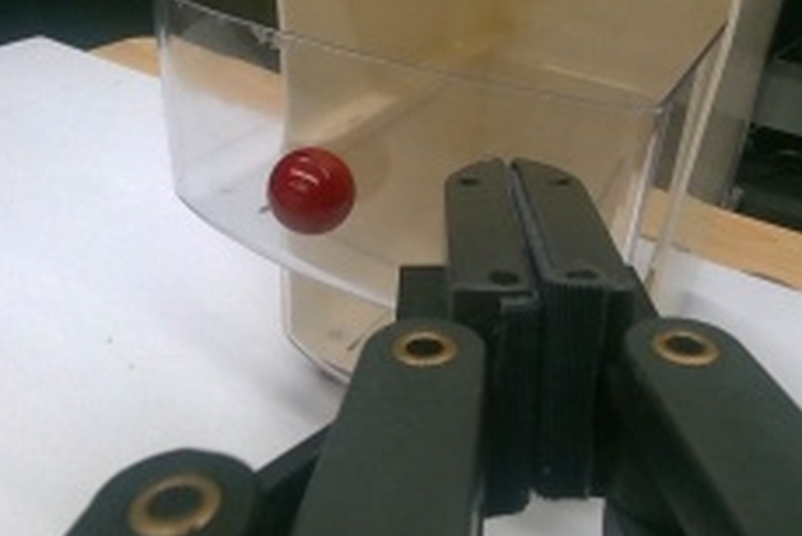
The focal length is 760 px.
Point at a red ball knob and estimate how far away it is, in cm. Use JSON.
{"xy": [313, 187], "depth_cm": 14.7}
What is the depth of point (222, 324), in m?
0.319
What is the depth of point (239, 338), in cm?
31.1
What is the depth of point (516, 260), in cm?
8.2
